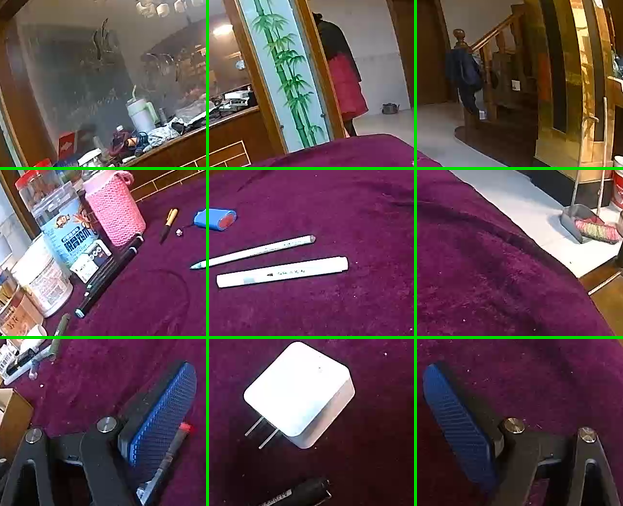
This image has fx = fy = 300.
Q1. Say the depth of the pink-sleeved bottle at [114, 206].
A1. 428 mm

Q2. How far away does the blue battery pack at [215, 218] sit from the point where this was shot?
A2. 398 mm

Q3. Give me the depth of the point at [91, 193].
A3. 405 mm

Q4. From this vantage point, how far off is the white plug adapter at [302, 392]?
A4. 148 mm

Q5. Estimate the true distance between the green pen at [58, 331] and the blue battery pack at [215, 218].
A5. 284 mm

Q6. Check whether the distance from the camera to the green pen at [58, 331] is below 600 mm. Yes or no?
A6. yes

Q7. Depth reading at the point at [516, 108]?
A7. 2186 mm

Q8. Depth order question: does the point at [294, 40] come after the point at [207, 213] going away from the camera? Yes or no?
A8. yes

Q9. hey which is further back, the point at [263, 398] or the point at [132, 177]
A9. the point at [132, 177]

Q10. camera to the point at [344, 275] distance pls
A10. 255 mm

